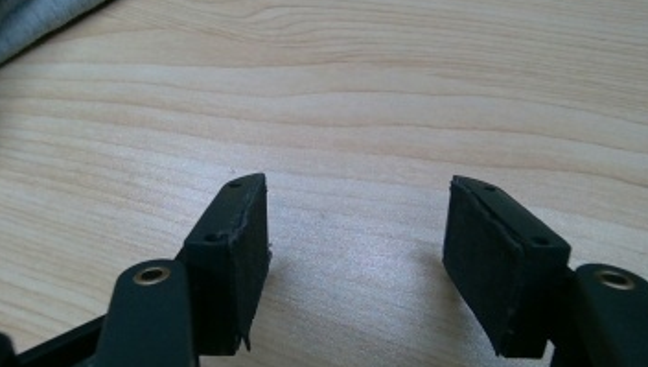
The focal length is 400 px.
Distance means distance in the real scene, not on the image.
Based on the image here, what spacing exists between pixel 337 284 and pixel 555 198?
2.82 inches

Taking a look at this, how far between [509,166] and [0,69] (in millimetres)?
196

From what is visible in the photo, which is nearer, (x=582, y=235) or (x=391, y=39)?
(x=582, y=235)

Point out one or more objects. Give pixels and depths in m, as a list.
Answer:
- cloth [19, 8]: 0.161 m

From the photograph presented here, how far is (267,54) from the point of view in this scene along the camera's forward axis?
16.1cm

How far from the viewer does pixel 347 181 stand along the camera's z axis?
127mm

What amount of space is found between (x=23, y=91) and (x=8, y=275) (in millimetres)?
79

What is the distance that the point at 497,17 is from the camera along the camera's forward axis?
0.17 metres

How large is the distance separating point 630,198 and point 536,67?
6.0 cm

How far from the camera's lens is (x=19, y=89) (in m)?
0.15

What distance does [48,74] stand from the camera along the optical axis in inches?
6.25

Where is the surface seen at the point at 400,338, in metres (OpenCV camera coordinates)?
(0.019, 0.039, 0.100)

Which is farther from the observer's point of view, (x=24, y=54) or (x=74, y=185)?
(x=24, y=54)

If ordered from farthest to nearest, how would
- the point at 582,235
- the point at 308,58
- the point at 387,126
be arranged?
the point at 308,58 > the point at 387,126 > the point at 582,235

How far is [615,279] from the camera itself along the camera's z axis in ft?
0.21

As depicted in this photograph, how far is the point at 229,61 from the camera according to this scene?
15.9cm

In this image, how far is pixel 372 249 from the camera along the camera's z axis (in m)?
0.11

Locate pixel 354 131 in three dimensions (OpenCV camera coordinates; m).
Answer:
(0.010, -0.018, 0.138)
